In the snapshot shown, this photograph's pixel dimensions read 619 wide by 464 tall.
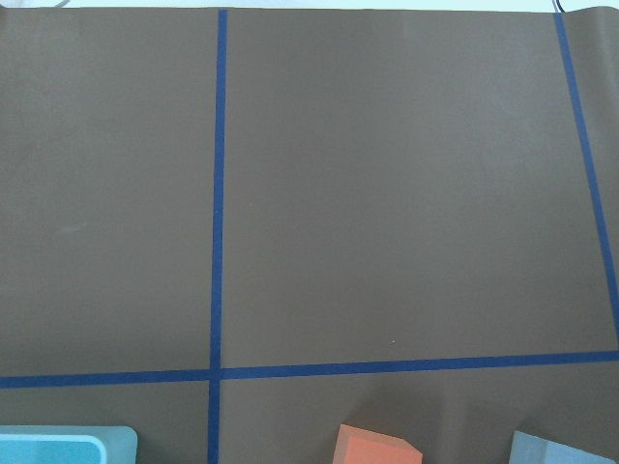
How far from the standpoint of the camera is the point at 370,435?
0.391 metres

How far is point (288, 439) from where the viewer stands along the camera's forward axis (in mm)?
406

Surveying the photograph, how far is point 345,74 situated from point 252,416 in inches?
14.43

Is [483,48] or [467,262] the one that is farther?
[483,48]

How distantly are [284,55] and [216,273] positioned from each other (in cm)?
25.3

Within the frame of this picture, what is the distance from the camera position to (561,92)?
1.683ft

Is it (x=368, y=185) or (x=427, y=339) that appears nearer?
(x=427, y=339)

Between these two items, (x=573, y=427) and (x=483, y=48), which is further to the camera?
(x=483, y=48)

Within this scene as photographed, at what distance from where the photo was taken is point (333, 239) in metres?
0.454

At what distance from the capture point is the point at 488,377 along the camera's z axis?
1.416 ft

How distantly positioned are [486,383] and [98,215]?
0.411m

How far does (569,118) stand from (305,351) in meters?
0.392

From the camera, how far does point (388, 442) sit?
1.248ft

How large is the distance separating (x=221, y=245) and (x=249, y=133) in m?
0.123

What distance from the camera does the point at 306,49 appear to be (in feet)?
1.653

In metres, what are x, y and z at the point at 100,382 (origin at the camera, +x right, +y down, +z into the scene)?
(-0.190, 0.135, 0.407)

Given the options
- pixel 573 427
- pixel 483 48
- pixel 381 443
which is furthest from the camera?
pixel 483 48

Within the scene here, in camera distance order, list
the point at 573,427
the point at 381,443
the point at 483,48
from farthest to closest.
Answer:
the point at 483,48 > the point at 573,427 > the point at 381,443

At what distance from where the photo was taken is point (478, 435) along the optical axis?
418mm

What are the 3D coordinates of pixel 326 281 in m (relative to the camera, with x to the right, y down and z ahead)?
(0.017, 0.047, 0.443)

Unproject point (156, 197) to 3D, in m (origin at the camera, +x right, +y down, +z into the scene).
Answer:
(-0.154, -0.036, 0.451)

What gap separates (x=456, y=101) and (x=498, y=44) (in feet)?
0.313

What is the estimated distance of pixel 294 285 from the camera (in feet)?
1.443
